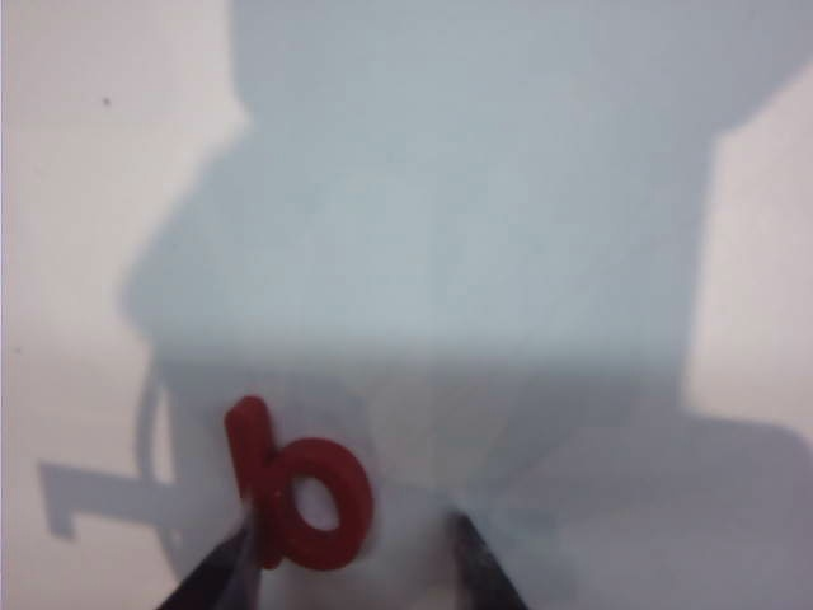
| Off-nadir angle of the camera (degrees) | 21 |
